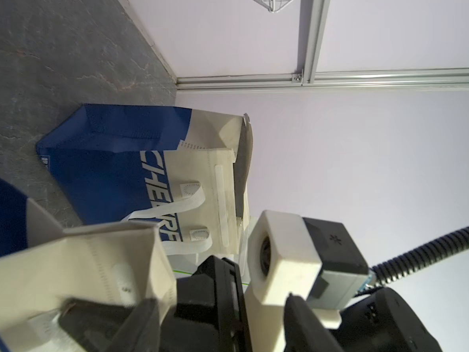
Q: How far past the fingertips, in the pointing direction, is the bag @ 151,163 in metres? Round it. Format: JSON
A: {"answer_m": 0.22}
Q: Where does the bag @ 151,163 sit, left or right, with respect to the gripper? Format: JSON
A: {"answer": "left"}
